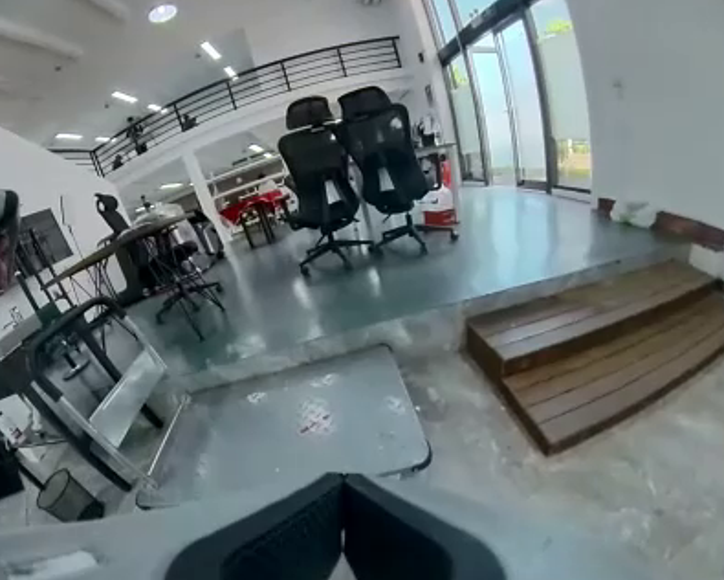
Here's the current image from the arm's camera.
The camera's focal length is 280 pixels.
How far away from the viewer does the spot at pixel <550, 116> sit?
About 2.96 m.

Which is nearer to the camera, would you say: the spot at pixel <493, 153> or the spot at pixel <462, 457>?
The spot at pixel <462, 457>.

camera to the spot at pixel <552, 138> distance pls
About 3.07 m.

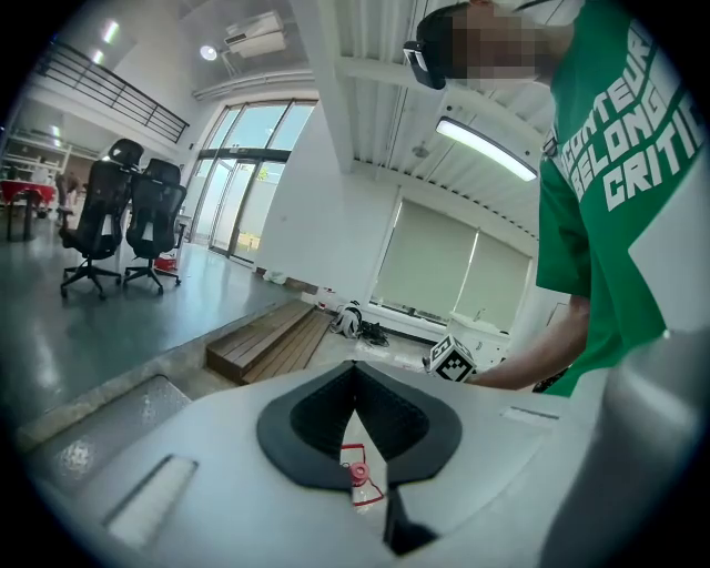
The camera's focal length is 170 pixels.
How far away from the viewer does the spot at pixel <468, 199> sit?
About 2.68 m.

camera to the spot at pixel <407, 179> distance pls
About 2.73 m.

